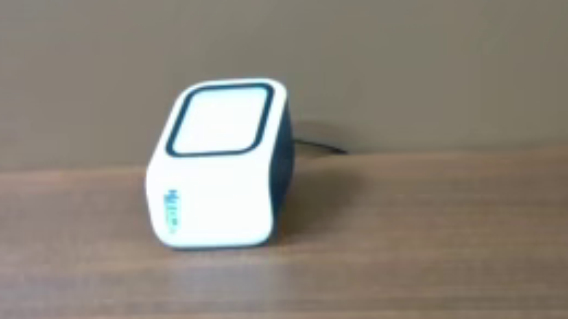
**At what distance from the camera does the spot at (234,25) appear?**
In this image, the depth of the spot at (234,25) is roughly 62.8 centimeters.

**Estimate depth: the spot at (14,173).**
The spot at (14,173) has a depth from the camera of 73.5 centimeters.

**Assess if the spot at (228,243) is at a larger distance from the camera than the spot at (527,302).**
Yes.

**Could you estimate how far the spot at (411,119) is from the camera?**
The camera sees the spot at (411,119) at a depth of 62.7 centimeters.

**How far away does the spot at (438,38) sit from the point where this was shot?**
Along the camera's viewing axis, the spot at (438,38) is 58.9 centimeters out.

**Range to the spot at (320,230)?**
The camera sees the spot at (320,230) at a depth of 53.2 centimeters.

